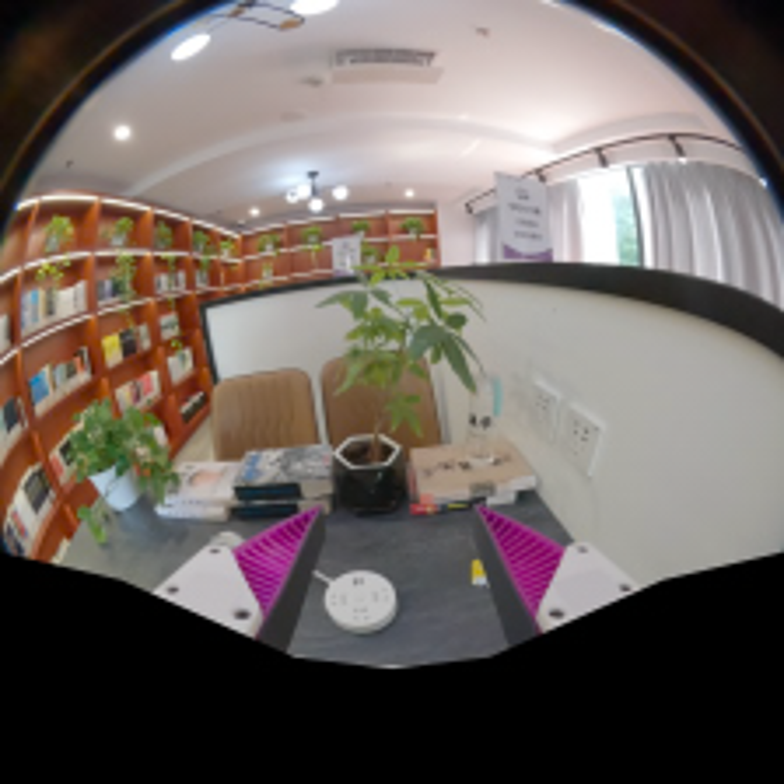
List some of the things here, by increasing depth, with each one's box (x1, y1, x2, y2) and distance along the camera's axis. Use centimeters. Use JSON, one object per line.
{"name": "round white power strip", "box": [326, 570, 396, 634], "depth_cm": 34.2}
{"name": "white wall socket", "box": [564, 406, 606, 476], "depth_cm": 39.9}
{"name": "white wall socket", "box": [532, 382, 560, 441], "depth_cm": 49.3}
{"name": "white banner", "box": [497, 175, 553, 262], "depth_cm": 54.4}
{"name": "book", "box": [234, 444, 332, 500], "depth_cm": 56.5}
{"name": "book", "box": [410, 438, 536, 504], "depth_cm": 58.4}
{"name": "brown chair", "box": [210, 368, 322, 462], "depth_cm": 103.4}
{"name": "brown chair", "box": [322, 357, 441, 458], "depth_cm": 110.0}
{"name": "white banner", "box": [332, 234, 360, 273], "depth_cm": 147.7}
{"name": "green potted plant", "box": [154, 220, 175, 248], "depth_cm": 200.1}
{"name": "ceiling chandelier", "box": [287, 172, 350, 214], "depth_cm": 223.5}
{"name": "green potted plant", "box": [256, 231, 284, 256], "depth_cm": 412.8}
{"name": "green potted plant", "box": [402, 217, 424, 238], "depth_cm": 427.9}

